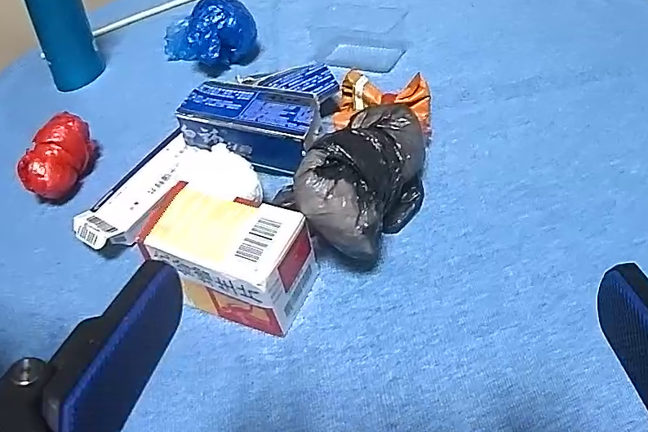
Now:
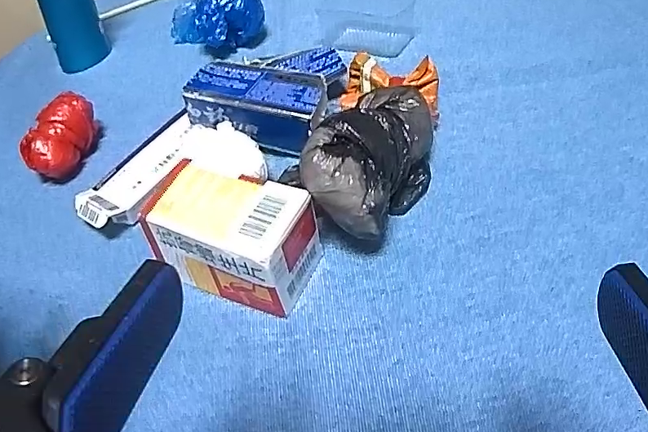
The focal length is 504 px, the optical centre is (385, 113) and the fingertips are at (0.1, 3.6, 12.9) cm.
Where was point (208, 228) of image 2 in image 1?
[205, 251]
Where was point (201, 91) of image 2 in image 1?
[195, 113]
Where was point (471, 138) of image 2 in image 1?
[463, 154]
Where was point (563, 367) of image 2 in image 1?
[555, 381]
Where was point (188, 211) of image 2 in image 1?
[184, 233]
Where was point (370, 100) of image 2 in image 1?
[363, 119]
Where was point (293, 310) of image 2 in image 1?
[290, 329]
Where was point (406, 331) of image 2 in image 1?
[401, 349]
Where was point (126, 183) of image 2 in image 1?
[123, 204]
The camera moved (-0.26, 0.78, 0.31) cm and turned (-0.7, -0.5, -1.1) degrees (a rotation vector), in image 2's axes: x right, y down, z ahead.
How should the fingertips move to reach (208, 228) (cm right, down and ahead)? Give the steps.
Match in image 1: (205, 251)
Lens distortion: too large to triangulate
Estimated depth ≈ 21.7 cm
Right of the camera ≈ -8.1 cm
Down from the camera ≈ 5.3 cm
From the fingertips = (right, down, depth) − fingertips = (-8.1, 5.3, 21.7) − (0.1, 3.6, 12.9) = (-8.2, 1.7, 8.8) cm
Is that point where the fingertips would close? no
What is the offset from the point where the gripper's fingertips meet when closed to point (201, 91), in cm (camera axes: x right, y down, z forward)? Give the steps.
Match in image 1: (195, 113)
Lens distortion: small
Corrected for the turn = (195, 113) rotated by (0.7, 0.5, 1.1) degrees = (200, 103)
Parallax in y = 103 − 91 = 12 px
Pixels from centre = 103 − 113 = -10 px
Depth = (focal length × move down − pixels from centre × move ahead) ÷ parallax = (504 × 0.78 − (-10) × 0.31) ÷ 12 = (393.12 − (-3.1)) ÷ 12 = 396.22 ÷ 12 = 33.0 cm
Right of the camera ≈ -12.7 cm
Down from the camera ≈ -1.5 cm
From the fingertips = (right, down, depth) − fingertips = (-12.7, -1.5, 33.0) − (0.1, 3.6, 12.9) = (-12.8, -5.1, 20.1) cm
Is that point where the fingertips would close? no
